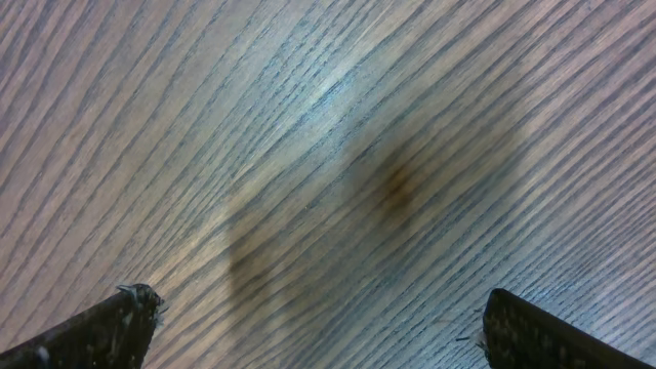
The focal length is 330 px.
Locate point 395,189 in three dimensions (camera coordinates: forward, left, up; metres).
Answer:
(0.136, -0.029, -0.002)

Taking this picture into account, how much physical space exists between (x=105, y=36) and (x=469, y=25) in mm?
155

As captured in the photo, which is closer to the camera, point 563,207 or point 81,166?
point 563,207

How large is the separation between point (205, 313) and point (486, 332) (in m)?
0.120

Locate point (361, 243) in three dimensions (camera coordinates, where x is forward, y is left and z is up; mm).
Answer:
(140, -15, -25)

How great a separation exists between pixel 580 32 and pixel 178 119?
162mm

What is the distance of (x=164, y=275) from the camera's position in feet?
0.511

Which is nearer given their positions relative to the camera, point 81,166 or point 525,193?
point 525,193

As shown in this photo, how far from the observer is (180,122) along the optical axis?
0.146m

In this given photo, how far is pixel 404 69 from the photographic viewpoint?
13.0 cm

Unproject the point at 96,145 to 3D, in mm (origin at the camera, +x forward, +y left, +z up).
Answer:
(154, 106, 18)

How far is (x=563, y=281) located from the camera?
0.130 m

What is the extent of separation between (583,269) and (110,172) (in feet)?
0.678

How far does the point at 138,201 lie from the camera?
6.05 inches

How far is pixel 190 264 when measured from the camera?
15.3 cm

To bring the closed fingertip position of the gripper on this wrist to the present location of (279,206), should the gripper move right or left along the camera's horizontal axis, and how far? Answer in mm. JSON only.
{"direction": "left", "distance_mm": 20}

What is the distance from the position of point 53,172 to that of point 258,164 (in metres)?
0.104

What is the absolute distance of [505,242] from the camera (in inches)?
5.19

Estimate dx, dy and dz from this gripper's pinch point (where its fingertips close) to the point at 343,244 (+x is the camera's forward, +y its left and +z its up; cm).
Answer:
(4.7, -0.8, 0.9)

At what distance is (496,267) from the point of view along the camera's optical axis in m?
0.133

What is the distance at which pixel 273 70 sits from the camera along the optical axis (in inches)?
5.43

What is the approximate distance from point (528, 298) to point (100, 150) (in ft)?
0.648

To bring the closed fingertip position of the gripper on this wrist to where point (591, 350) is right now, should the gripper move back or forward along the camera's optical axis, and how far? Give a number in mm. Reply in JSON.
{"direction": "back", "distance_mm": 34}

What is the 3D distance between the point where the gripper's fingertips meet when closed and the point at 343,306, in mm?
54
